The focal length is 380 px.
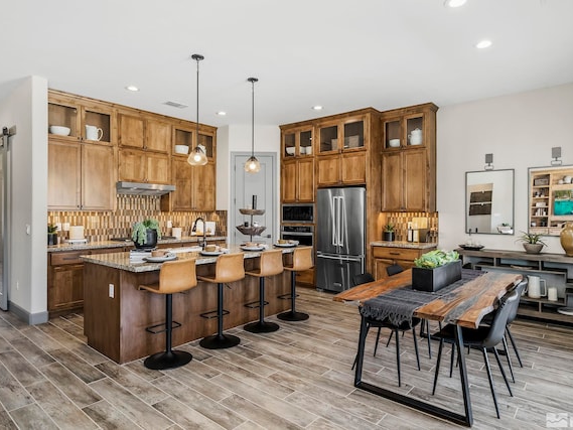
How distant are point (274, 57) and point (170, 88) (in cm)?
173

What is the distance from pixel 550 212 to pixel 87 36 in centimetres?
580

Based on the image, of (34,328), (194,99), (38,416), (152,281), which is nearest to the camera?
(38,416)

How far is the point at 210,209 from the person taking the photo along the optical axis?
731 cm

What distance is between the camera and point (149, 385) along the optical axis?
3.04 m

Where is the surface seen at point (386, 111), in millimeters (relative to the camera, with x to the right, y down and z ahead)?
(1635, -1701, 6213)

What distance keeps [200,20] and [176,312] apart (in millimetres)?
2798

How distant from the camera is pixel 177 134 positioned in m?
6.89

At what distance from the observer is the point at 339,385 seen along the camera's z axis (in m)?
3.05

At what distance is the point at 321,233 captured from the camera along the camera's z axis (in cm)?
654

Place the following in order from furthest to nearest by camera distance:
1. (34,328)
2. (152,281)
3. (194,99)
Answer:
(194,99) > (34,328) > (152,281)

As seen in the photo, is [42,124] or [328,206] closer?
[42,124]

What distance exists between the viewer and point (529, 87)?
5.03 meters

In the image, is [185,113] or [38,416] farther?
[185,113]

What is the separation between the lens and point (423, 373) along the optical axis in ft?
10.7

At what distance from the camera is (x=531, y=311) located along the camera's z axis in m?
4.80

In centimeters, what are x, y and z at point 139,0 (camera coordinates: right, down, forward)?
(-116, -170, 299)

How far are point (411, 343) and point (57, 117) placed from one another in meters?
5.56

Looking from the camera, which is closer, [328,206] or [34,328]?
[34,328]

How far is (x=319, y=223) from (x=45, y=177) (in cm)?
409

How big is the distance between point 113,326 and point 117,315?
0.48 feet

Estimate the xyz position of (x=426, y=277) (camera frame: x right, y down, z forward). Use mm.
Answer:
(1106, 493, 2995)

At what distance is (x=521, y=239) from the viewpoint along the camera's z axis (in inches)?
206
